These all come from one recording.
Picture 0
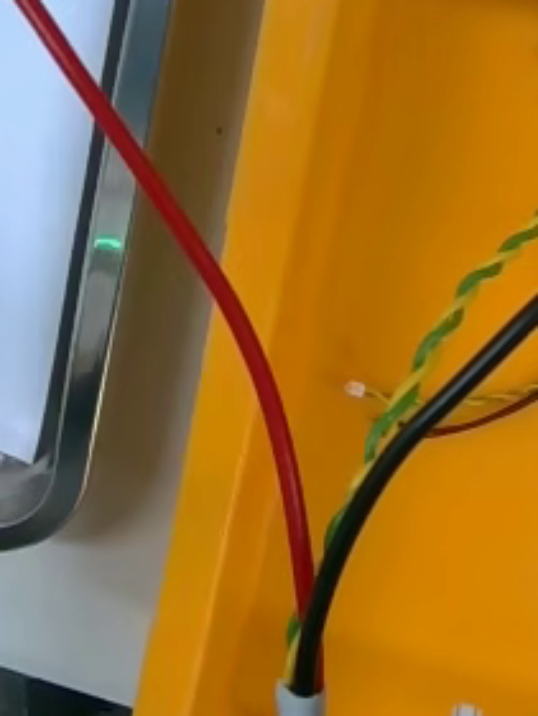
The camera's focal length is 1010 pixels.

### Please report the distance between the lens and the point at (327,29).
Approx. 8.7 inches

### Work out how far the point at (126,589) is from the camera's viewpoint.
Approx. 14.5 inches

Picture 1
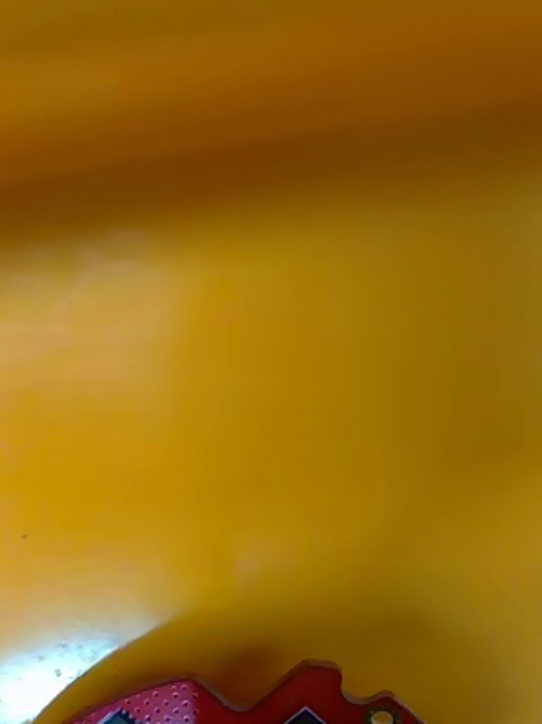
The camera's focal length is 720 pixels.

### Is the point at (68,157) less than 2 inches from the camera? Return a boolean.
False

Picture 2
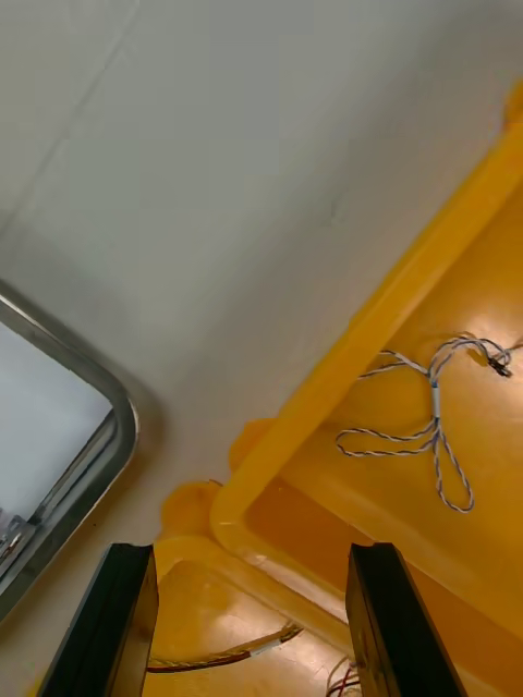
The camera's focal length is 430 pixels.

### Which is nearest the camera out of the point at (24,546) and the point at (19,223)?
The point at (19,223)

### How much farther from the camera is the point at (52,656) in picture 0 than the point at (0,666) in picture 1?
11.0 inches

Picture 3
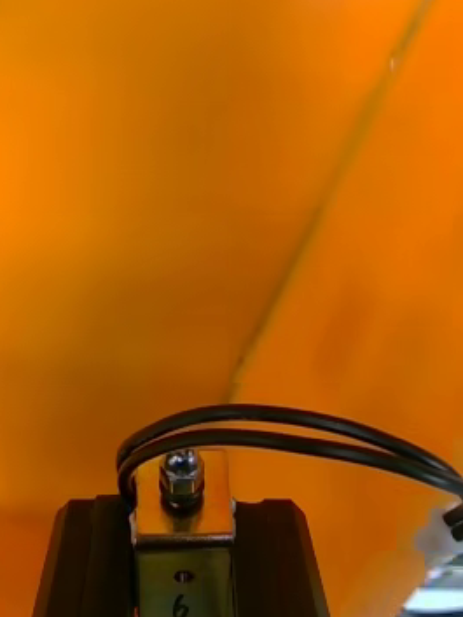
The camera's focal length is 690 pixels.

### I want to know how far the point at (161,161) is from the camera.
Approx. 6.1 inches

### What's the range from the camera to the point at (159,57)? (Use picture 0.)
Approx. 10.4 inches

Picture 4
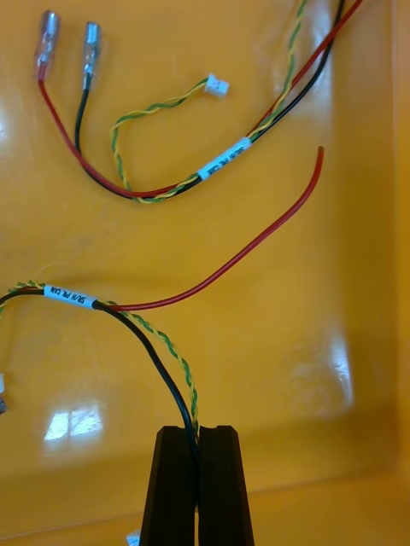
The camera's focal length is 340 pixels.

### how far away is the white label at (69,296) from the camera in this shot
Approx. 5.8 inches

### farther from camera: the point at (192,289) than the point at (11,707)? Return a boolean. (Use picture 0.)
False

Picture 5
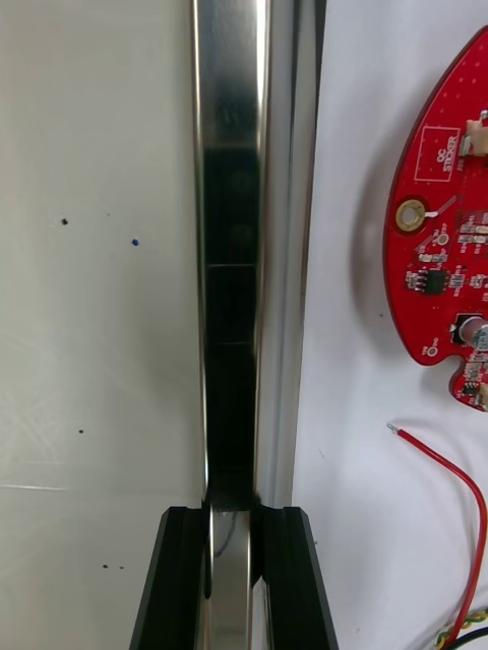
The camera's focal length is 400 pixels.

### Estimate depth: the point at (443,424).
Approx. 4.5 inches

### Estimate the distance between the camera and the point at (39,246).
Approx. 4.1 inches

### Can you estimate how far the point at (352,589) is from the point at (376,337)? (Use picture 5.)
Approx. 3.8 inches

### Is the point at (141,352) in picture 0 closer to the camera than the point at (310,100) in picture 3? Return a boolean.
False

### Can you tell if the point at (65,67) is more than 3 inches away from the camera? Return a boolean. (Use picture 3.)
True

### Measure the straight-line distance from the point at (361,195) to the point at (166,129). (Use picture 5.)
Approx. 1.9 inches

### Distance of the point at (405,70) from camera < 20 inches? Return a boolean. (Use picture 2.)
True

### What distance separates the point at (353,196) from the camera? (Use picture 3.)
Approx. 6.7 inches

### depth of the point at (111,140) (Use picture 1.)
Approx. 3.5 inches

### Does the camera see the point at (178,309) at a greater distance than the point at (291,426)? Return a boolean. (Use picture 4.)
False

